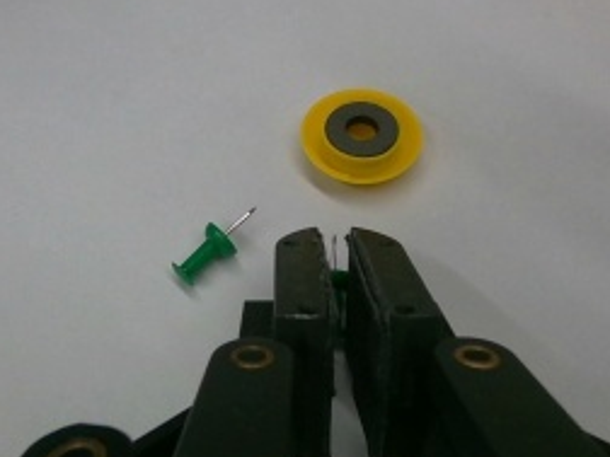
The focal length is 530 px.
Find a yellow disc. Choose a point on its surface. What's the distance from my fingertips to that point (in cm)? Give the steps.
Where the fingertips would meet: pixel (330, 272), depth ~ 11.2 cm
Yellow disc: pixel (359, 126), depth ~ 12.9 cm
Forward = object depth - fingertip depth = 12.9 - 11.2 = 1.7 cm
Right of the fingertips ~ 0.8 cm
Down from the fingertips ~ -3.5 cm
Total distance = sqrt(forward**2 + right**2 + down**2) = sqrt(1.7**2 + 0.8**2 + (-3.5)**2) = 4.0 cm
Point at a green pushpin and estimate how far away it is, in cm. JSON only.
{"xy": [216, 247], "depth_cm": 11.6}
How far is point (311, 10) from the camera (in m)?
0.158
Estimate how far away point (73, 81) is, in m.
0.147
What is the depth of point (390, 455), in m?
0.074
